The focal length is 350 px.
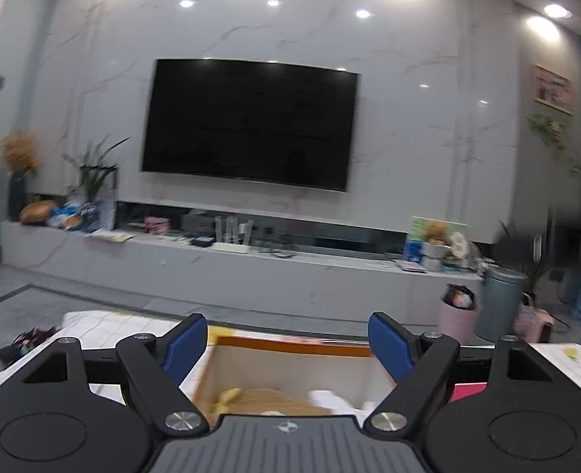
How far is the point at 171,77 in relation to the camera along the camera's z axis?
5.978 feet

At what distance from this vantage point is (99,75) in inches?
74.79

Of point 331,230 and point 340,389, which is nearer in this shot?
point 340,389

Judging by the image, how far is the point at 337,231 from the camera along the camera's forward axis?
6.819ft

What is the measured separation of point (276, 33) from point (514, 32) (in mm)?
1749

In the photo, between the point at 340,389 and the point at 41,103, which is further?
the point at 41,103

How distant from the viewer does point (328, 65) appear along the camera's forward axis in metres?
1.917

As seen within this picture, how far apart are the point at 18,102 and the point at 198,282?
1.938 metres

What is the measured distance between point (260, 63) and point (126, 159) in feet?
3.295

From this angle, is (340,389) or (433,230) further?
(433,230)

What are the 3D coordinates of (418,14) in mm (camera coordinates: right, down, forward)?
(845, -1457, 1857)

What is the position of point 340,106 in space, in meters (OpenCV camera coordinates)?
(0.281, -0.723, 1.856)

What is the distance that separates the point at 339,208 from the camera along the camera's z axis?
2052 mm

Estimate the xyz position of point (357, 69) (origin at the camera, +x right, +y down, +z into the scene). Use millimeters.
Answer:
(402, -1006, 1920)

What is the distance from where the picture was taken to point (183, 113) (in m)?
1.860

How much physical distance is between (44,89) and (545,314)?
3.507 metres

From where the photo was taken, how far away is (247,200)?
6.696 ft

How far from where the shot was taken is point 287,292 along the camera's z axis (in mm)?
1851

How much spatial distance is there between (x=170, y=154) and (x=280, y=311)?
1081 mm

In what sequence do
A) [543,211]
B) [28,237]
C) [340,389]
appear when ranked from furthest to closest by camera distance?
[543,211] → [28,237] → [340,389]

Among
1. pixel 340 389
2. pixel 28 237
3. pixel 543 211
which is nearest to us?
pixel 340 389

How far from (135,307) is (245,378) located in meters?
1.448

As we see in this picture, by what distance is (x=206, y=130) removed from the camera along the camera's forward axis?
6.170ft
